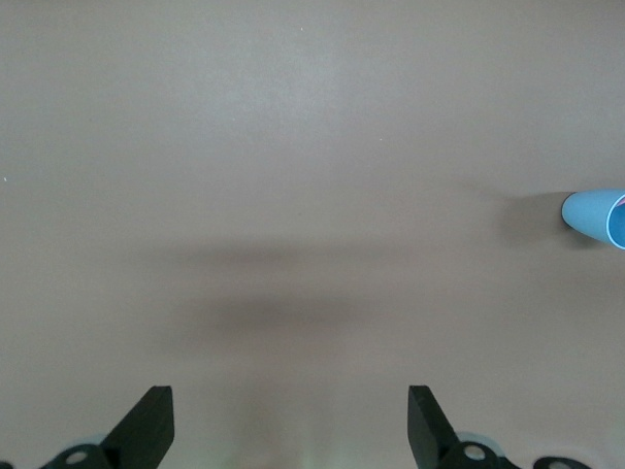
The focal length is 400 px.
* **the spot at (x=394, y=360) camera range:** 0.63 meters
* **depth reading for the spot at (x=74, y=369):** 0.60 meters
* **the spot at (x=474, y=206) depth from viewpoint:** 0.58 meters
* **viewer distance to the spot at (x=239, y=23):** 0.51 meters
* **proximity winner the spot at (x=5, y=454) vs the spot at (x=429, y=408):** The spot at (x=429, y=408)
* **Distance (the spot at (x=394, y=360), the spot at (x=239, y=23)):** 0.53 meters
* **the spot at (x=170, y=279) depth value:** 0.57 meters
